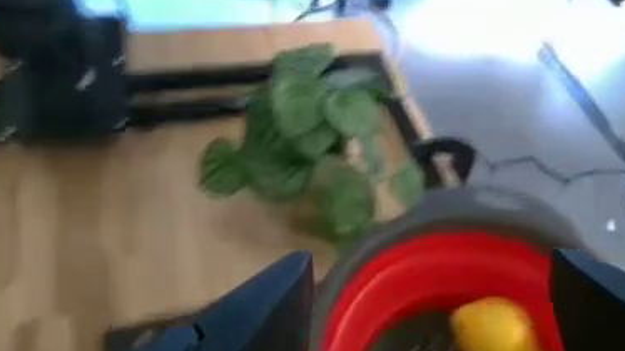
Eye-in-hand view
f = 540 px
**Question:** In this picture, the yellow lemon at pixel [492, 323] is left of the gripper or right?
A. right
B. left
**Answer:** A.

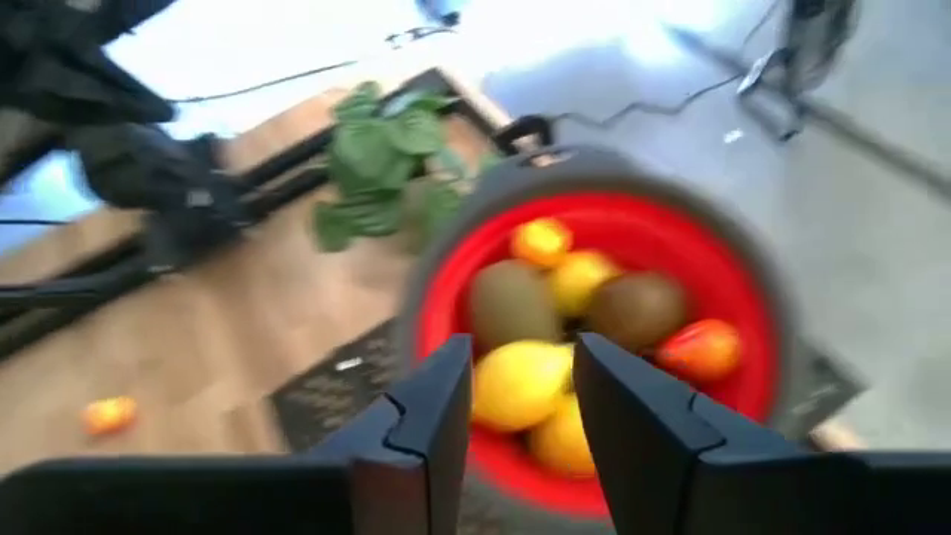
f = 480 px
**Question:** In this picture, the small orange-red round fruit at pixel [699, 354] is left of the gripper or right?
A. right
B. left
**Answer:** A.

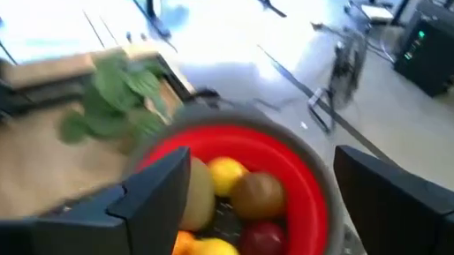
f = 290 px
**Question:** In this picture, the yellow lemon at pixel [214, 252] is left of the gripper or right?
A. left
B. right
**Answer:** A.

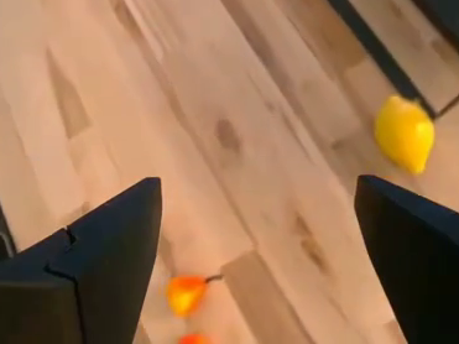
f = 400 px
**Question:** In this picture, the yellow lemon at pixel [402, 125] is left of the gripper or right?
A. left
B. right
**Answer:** B.

